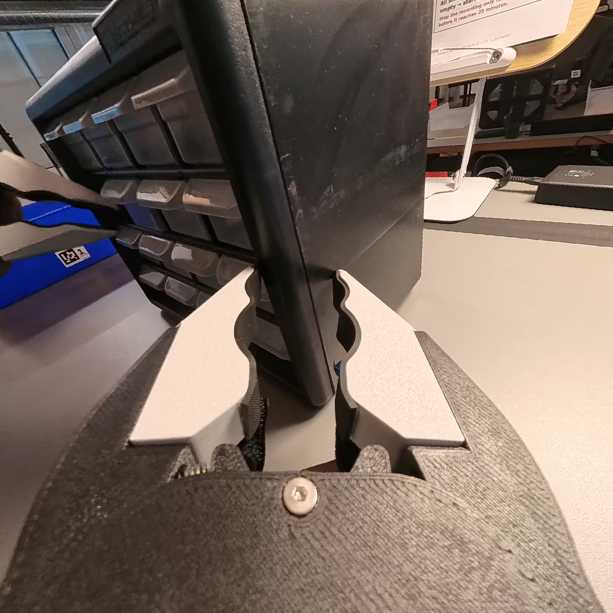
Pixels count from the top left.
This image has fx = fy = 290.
<question>Out of the surface at <539, 308> and the surface at <274, 128>, which one is the farther away?</question>
<answer>the surface at <539, 308></answer>
<question>Looking at this photo, is the surface at <96, 227> or the surface at <189, 102> farther from where the picture was taken?</question>
<answer>the surface at <96, 227></answer>
<question>Relative to the camera, is the surface at <609, 15> nearer than the surface at <128, 356>?</question>
<answer>no</answer>
<question>What depth does the camera see the surface at <558, 589> at?</question>
<answer>roughly 4.6 centimeters</answer>
